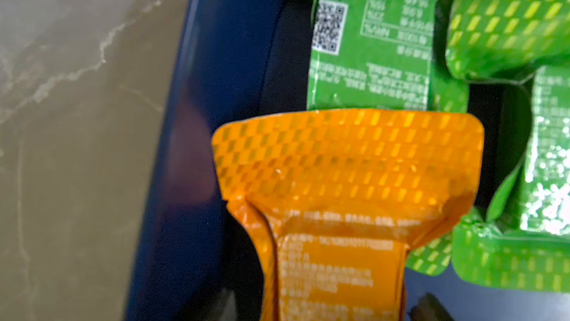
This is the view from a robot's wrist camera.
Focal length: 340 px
Q: If the photo is cropped starting at the upper edge, would the orange packet near <345, 185> be removed before the barcode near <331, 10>?
A) no
B) yes
A: A) no
Q: In a top-to-bottom list of what's in the photo, would the orange packet near <345, 185> be placed ahead of the barcode?
A) yes
B) no
A: B) no
